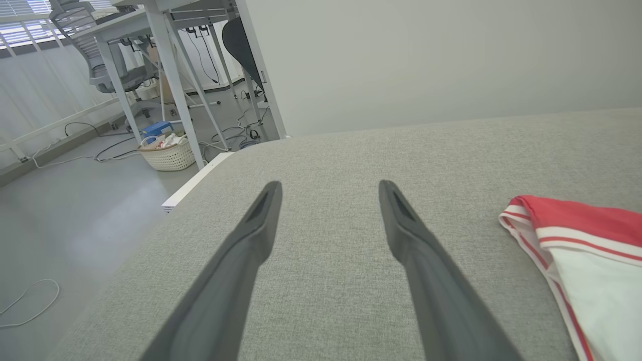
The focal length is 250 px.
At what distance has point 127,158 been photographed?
1.883m

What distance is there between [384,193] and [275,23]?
0.679 m

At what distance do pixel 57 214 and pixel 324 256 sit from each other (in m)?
1.972

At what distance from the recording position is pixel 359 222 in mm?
266

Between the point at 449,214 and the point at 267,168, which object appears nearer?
the point at 449,214

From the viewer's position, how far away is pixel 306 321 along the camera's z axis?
199 mm

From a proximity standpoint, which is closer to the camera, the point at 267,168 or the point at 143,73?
the point at 267,168

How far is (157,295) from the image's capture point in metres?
0.249

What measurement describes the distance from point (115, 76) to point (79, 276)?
3.876ft

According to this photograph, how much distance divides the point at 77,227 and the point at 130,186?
0.336 m

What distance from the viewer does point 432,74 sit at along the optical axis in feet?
1.968

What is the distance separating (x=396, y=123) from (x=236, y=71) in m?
2.742

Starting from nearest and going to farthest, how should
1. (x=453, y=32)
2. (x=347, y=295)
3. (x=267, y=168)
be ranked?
(x=347, y=295) < (x=267, y=168) < (x=453, y=32)

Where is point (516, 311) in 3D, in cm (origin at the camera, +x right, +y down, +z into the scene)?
(14.0, 10.1, 16.8)

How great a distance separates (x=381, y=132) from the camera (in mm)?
452

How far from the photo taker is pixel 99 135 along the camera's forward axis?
8.835 feet

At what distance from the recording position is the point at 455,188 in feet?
0.900

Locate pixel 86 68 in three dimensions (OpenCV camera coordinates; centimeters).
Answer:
(-264.8, -115.7, 263.3)

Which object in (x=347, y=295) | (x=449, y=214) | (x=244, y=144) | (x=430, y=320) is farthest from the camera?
(x=244, y=144)

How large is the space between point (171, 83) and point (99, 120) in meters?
2.674

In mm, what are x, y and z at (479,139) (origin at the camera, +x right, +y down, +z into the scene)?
(231, -47, 353)

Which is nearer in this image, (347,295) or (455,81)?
(347,295)

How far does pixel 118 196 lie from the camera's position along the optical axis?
1.388 metres
